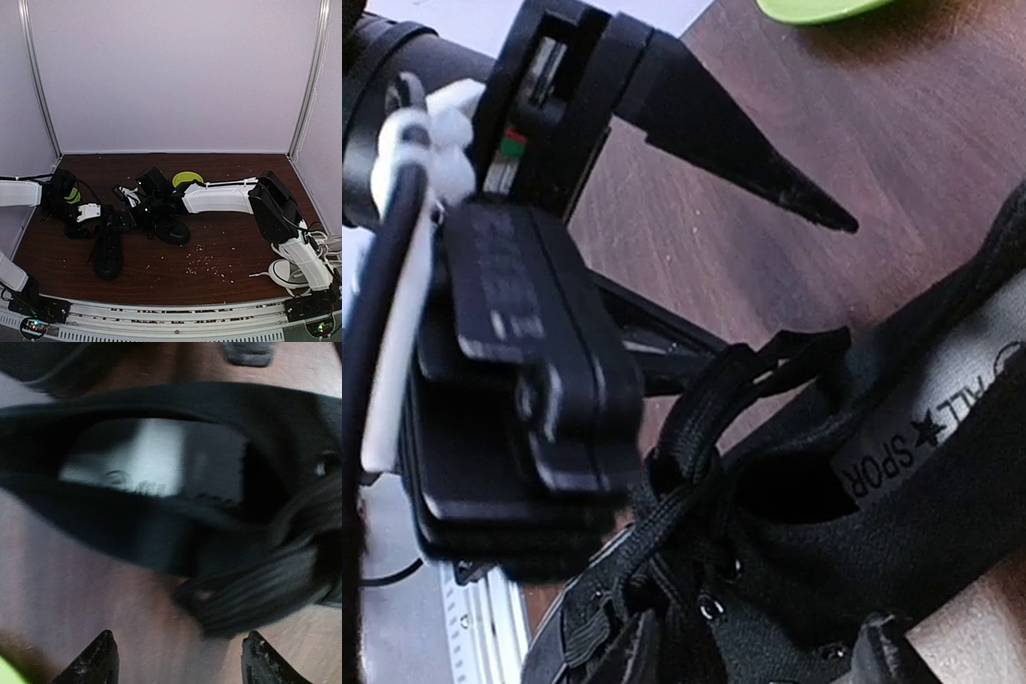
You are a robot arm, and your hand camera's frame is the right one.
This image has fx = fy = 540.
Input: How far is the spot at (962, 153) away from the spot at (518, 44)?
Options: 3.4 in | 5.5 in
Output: 5.5 in
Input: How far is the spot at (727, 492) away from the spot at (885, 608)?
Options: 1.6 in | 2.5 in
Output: 1.6 in
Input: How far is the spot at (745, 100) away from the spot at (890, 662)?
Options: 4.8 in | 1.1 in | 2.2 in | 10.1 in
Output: 10.1 in
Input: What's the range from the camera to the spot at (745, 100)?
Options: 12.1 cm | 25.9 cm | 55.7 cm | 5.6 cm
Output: 25.9 cm
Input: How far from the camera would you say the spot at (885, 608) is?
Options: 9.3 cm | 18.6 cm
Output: 9.3 cm
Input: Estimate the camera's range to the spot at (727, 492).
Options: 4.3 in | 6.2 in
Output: 4.3 in
